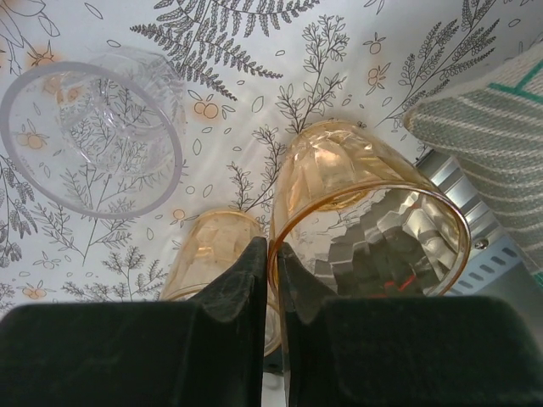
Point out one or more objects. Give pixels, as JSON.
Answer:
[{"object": "amber glass", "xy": [364, 203]}, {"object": "clear glass", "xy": [93, 127]}]

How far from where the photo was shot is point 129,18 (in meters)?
0.159

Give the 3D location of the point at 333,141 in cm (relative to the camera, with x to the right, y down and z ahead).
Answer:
(3.3, -3.2, 17.0)

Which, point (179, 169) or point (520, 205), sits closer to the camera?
point (520, 205)

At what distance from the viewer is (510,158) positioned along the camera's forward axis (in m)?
0.116

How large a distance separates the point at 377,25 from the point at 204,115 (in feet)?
0.338

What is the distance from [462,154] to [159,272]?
22.5cm

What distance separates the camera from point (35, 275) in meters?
0.260

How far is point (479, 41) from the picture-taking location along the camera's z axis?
6.83 inches

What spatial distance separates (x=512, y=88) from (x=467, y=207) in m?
0.145

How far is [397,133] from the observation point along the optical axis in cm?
20.2

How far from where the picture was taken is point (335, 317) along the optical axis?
33 mm

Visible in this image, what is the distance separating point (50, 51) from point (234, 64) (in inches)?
3.67

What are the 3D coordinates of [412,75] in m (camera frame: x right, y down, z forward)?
(0.080, -0.071, 0.182)

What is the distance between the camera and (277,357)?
1.093 ft

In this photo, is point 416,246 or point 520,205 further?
point 416,246

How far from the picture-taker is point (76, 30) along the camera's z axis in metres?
0.161

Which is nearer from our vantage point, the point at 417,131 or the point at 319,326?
the point at 319,326
